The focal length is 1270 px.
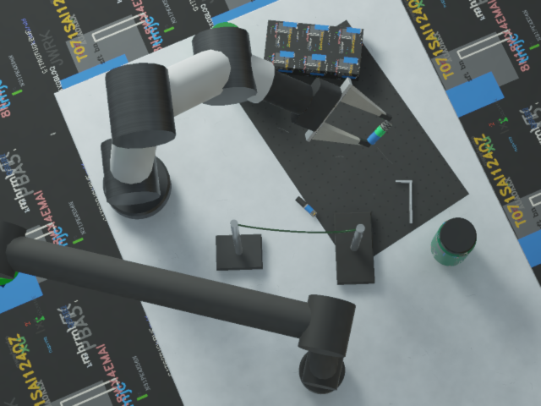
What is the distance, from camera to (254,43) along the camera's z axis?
2.29 metres

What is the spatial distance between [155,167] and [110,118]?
13.57 inches

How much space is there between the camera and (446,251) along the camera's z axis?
6.885 ft

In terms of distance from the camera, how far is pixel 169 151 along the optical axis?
2.24 m

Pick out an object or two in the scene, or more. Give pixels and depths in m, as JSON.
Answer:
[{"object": "hex key", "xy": [410, 197], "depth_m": 2.217}, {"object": "battery", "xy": [379, 131], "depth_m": 2.078}]

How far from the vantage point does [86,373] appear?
112.38 inches

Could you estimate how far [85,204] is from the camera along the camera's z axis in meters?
2.94

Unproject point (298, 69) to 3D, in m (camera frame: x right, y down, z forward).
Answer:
(0.050, -0.234, 2.238)

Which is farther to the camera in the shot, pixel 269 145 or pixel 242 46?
pixel 269 145

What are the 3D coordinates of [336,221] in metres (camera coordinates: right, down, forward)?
(0.115, 0.031, 2.198)

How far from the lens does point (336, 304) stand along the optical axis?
60.05 inches

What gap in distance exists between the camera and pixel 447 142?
2.24 meters

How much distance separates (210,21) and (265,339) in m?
1.09

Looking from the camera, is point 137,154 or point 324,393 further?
point 324,393

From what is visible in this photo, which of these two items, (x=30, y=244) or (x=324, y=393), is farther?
(x=324, y=393)

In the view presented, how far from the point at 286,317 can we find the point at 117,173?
0.60 meters

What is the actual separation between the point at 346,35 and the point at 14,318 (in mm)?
1105

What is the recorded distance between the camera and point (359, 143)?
82.35 inches
